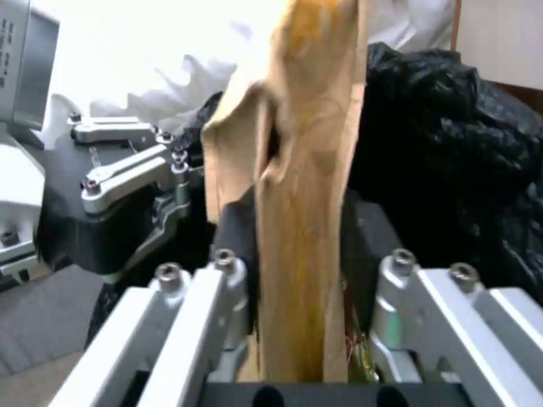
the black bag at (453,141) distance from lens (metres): 0.14
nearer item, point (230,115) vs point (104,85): point (230,115)
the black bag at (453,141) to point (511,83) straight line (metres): 0.50
